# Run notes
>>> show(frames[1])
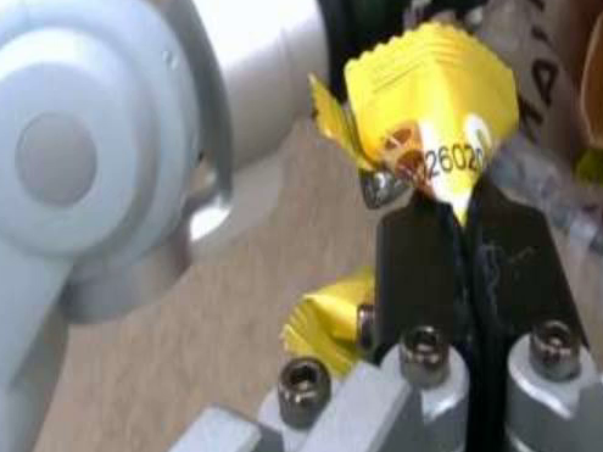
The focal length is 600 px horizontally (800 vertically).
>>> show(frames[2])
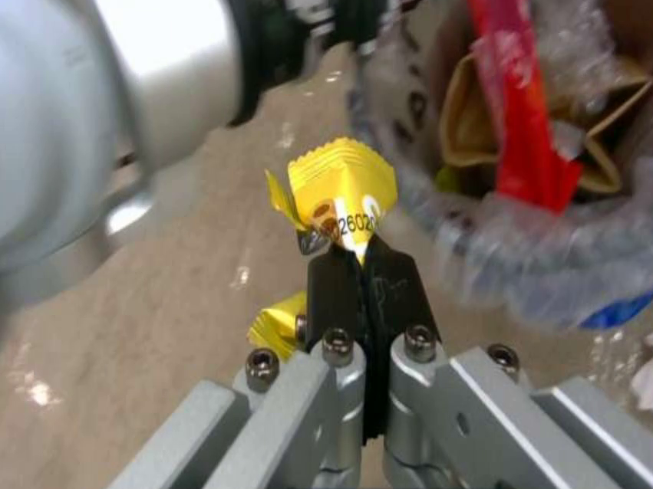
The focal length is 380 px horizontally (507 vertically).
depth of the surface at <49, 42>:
5.2 inches
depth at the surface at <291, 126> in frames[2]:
30.0 inches
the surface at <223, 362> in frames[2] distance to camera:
26.9 inches
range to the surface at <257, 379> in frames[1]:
31.8 inches
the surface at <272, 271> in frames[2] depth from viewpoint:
26.9 inches
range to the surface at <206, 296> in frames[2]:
29.1 inches
